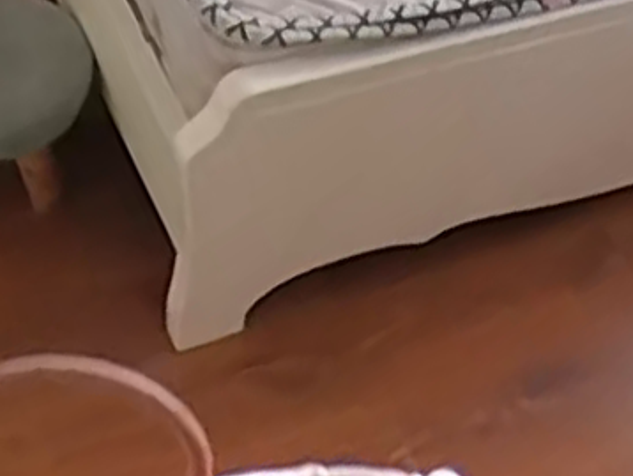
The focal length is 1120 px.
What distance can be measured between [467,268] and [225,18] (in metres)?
0.522

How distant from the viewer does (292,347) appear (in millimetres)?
1446

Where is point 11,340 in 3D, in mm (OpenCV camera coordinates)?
(-380, 128, 1396)

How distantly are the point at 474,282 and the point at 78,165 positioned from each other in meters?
0.538

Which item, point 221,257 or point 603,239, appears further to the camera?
point 603,239

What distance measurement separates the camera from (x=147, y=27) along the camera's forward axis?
50.19 inches

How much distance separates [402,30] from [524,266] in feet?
1.482

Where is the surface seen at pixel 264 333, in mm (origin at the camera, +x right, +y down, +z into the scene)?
(-67, 122, 1442)

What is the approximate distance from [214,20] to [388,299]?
0.492m

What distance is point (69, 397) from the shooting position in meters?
1.393

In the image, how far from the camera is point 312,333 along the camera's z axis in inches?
57.02

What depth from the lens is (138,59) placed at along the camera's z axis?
1.297 metres

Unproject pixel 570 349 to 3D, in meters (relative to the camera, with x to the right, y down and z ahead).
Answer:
(0.323, 0.142, 1.443)

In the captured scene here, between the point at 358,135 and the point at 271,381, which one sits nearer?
the point at 358,135

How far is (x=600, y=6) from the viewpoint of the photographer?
1.236m

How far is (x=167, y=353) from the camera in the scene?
1.446m

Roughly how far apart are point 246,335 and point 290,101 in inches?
15.48

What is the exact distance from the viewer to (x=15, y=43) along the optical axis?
140.5 cm

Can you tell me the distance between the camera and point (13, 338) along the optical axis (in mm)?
1405

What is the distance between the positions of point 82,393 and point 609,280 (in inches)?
27.55
